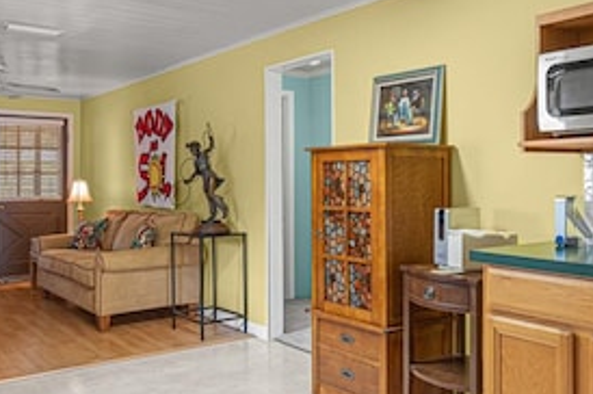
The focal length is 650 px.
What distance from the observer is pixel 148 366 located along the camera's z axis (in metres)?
4.32

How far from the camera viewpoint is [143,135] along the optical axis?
22.4ft

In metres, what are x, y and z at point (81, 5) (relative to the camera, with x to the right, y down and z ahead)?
(-1.38, -1.24, 4.16)

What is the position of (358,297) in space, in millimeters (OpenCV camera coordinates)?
(329, 521, 3397)

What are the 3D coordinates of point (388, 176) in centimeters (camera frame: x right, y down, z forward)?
(46, -11, 320)

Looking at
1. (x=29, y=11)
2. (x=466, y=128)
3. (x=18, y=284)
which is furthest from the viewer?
(x=18, y=284)

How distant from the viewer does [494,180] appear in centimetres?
321

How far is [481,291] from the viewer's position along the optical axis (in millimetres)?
2721

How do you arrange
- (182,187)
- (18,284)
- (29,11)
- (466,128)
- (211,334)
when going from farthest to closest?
(18,284) > (182,187) > (211,334) > (29,11) > (466,128)

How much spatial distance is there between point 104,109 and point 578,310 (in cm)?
703

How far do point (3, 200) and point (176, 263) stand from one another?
366cm

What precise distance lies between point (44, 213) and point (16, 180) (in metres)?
0.53

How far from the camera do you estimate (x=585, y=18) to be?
2.54 m

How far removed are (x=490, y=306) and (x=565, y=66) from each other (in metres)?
0.99

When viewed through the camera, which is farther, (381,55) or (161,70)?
(161,70)

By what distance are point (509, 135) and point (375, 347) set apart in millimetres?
1241

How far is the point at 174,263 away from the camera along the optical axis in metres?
5.63

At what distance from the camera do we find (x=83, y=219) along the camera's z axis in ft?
27.8

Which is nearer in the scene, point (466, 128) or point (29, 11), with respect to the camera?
point (466, 128)

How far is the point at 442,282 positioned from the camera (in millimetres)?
2849

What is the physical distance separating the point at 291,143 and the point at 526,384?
3861mm

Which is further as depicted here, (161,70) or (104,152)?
(104,152)

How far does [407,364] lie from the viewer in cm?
304
